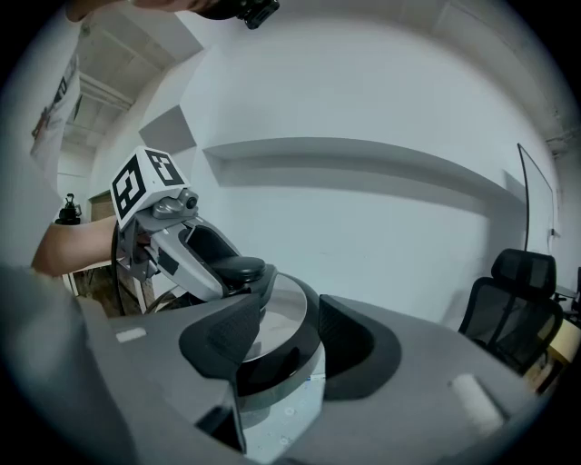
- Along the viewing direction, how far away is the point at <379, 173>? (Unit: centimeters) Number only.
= 53.4
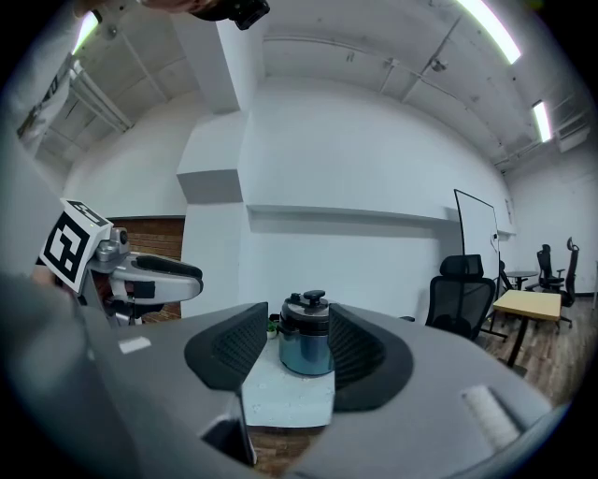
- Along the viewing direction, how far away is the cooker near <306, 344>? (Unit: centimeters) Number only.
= 37.4
